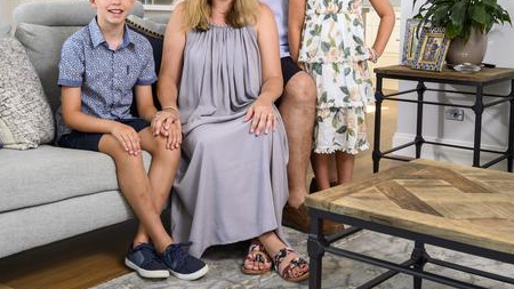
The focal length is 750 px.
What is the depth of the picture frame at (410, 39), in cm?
384.4
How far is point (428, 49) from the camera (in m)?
3.71
